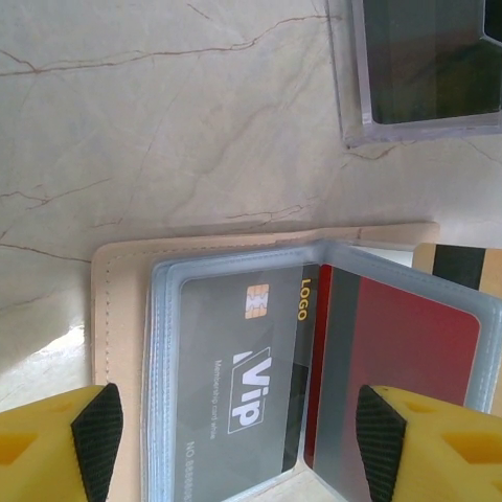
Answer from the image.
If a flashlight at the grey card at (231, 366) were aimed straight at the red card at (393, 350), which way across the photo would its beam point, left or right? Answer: right
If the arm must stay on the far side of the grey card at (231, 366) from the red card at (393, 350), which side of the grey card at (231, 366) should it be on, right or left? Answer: left
